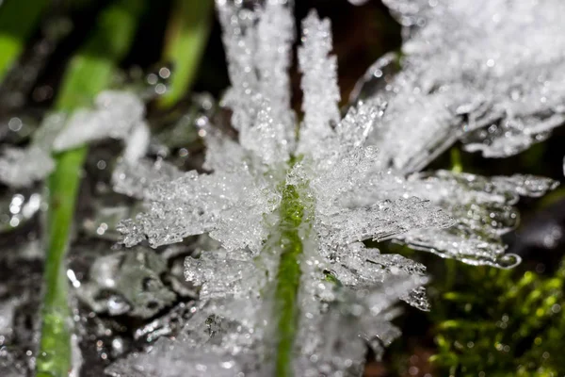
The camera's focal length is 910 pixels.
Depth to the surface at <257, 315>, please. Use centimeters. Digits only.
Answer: 6.5
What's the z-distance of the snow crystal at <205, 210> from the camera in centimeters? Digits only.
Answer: 7.0
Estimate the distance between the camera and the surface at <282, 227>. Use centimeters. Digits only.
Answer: 6.8
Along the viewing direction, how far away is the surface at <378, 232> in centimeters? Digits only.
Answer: 6.8
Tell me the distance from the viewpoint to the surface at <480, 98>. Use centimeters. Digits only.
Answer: 8.6
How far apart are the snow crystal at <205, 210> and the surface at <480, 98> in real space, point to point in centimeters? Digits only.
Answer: 3.1
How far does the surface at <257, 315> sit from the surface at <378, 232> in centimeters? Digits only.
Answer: 1.1
